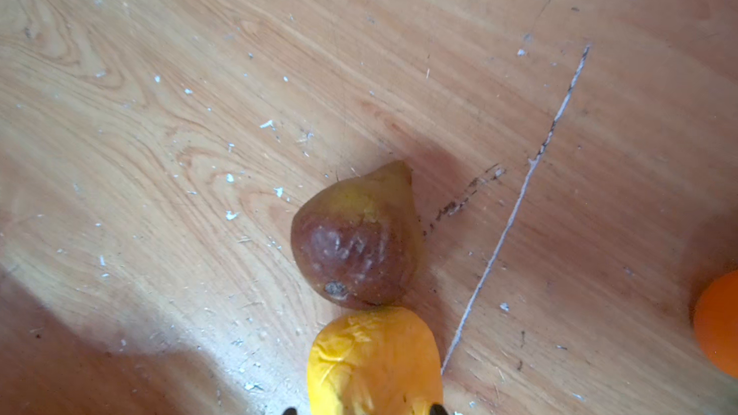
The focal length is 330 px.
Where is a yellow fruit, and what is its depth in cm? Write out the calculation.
Pixel: (373, 357)
Opposite edges: (308, 392), (441, 382)
Span in the image = √((441 − 308)² + (392 − 382)²) = 133 px
Physical span ≈ 5.2 cm
Distance = focal length × physical span ÷ span in the image = 330 × 5.2 ÷ 133 = 12.9 cm
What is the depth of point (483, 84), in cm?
15.8
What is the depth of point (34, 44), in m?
0.185
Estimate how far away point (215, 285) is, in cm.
17.2
